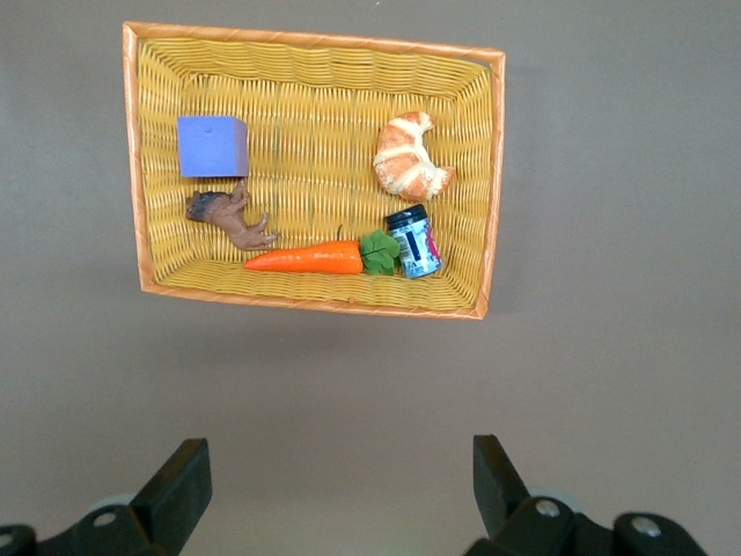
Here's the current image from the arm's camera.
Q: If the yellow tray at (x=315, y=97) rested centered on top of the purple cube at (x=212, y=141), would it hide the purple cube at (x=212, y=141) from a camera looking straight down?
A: yes
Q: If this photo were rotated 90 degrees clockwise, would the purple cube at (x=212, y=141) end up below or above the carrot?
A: above
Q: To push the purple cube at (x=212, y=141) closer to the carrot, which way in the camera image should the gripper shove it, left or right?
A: right
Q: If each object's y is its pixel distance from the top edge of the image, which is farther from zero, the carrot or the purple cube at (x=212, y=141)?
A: the carrot
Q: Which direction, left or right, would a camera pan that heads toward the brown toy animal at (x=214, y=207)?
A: left
